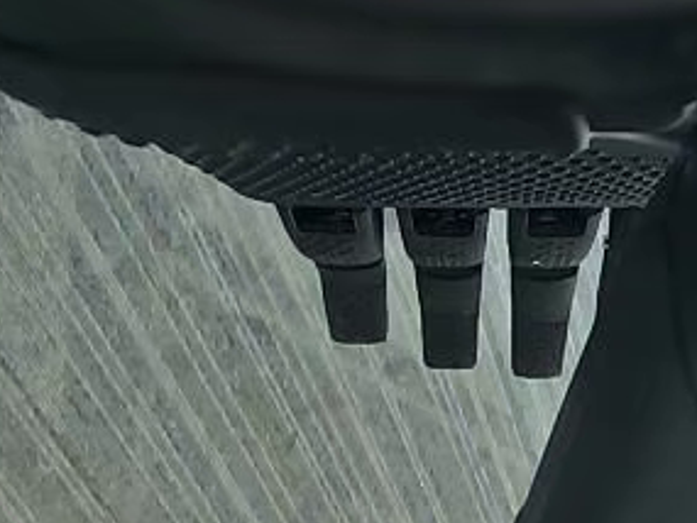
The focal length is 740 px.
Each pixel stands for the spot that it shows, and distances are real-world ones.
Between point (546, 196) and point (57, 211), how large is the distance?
64.4 centimetres

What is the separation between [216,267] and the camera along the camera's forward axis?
0.758 m

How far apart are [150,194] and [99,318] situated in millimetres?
118

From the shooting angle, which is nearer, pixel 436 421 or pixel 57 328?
pixel 57 328

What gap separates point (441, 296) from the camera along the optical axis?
0.196 metres

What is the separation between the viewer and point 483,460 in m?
0.981

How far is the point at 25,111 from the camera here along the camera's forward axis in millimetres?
669

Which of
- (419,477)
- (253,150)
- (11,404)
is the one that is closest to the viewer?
(253,150)

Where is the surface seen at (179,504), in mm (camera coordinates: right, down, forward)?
(-160, 238, 752)

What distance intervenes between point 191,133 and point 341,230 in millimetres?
62

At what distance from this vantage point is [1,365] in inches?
26.24

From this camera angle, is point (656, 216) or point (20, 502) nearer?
point (656, 216)

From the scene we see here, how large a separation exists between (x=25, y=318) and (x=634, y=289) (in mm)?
669

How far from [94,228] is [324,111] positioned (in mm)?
664

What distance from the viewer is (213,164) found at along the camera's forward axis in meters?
0.089

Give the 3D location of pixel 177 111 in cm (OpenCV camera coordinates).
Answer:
(-1.4, -1.2, 6.8)

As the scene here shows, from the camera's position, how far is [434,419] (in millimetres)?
924

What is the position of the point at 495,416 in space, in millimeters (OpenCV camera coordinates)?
(198, 212, 987)

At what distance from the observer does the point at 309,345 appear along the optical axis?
0.818 metres

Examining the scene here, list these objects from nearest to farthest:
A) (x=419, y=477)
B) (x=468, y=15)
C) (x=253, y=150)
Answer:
(x=468, y=15) → (x=253, y=150) → (x=419, y=477)

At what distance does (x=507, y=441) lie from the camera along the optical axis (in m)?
1.004

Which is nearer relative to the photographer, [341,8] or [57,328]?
[341,8]

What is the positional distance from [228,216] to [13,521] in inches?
12.59
